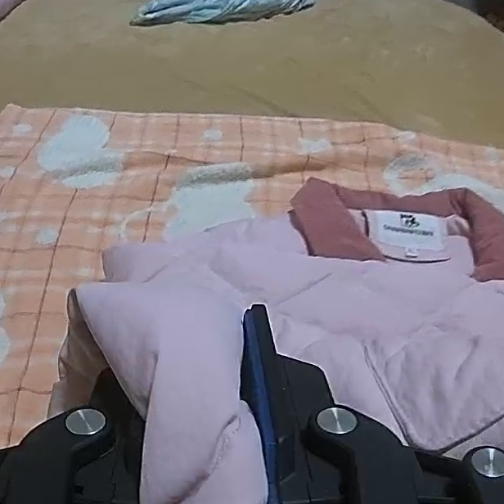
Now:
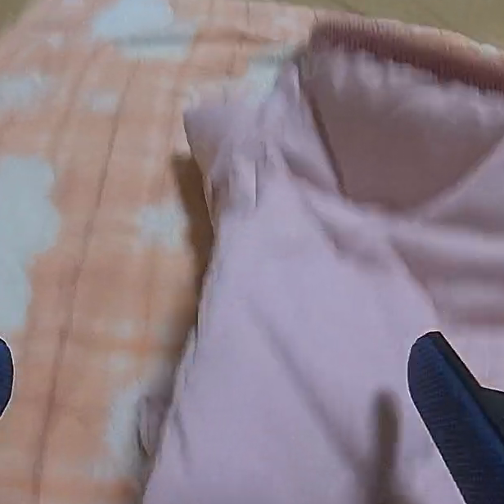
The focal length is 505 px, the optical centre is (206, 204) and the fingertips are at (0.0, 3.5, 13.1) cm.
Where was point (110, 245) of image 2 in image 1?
[44, 364]
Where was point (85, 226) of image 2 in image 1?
[27, 348]
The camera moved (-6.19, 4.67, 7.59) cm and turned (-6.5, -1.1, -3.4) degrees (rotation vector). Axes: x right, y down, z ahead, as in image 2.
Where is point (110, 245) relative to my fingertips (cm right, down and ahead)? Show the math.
Match in image 1: (44, 364)
Lens distortion: too large to triangulate
Estimated depth ≈ 27.8 cm
Right of the camera = (x - centre x) · depth / focal length = (110 - 206) · 27.8 / 505 = -5.3 cm
Down from the camera = (y - centre y) · depth / focal length = (245 - 204) · 27.8 / 505 = 2.3 cm
Offset = (right, down, depth) - fingertips = (-5.3, 2.3, 27.8) - (0.0, 3.5, 13.1) = (-5.3, -1.2, 14.7) cm
Would the fingertips close on that exact spot? no
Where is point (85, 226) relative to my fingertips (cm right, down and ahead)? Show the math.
Match in image 1: (27, 348)
Lens distortion: too large to triangulate
Estimated depth ≈ 28.7 cm
Right of the camera = (x - centre x) · depth / focal length = (85 - 206) · 28.7 / 505 = -6.9 cm
Down from the camera = (y - centre y) · depth / focal length = (226 - 204) · 28.7 / 505 = 1.3 cm
Offset = (right, down, depth) - fingertips = (-6.9, 1.3, 28.7) - (0.0, 3.5, 13.1) = (-6.9, -2.2, 15.6) cm
Would the fingertips close on that exact spot? no
